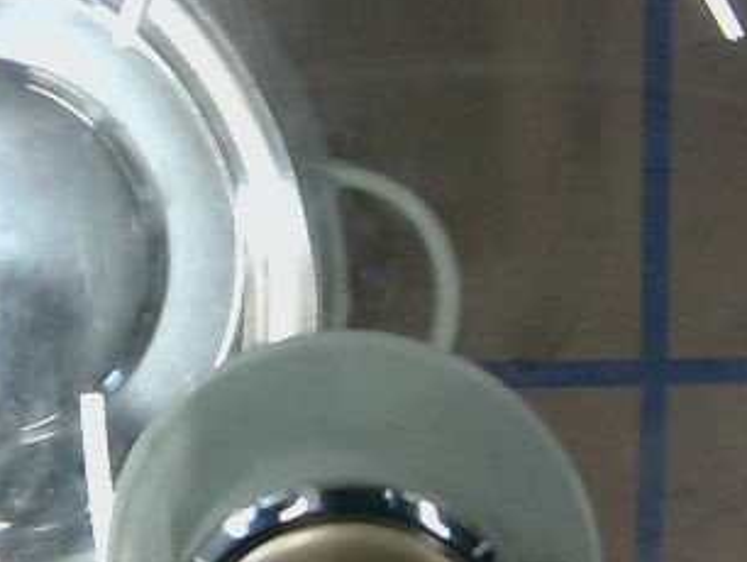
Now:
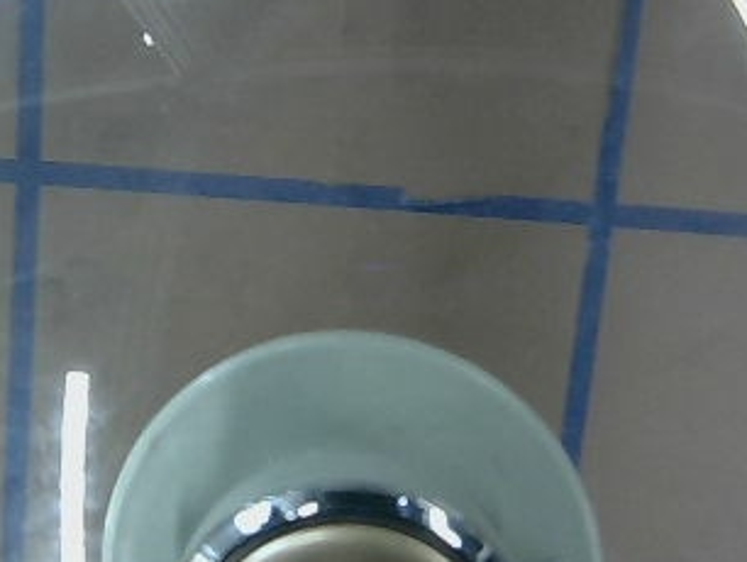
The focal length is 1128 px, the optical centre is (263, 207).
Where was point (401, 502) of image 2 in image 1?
moved
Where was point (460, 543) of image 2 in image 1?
moved
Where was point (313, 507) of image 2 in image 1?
moved
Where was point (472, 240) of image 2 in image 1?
out of view
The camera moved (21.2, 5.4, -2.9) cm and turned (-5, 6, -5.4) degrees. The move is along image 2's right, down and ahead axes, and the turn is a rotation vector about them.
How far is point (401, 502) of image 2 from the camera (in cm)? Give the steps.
In image 1: it moved, so can't triangulate
Depth by eye ≈ 14.3 cm
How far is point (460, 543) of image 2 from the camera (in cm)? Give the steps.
In image 1: it moved, so can't triangulate
Depth by eye ≈ 14.0 cm
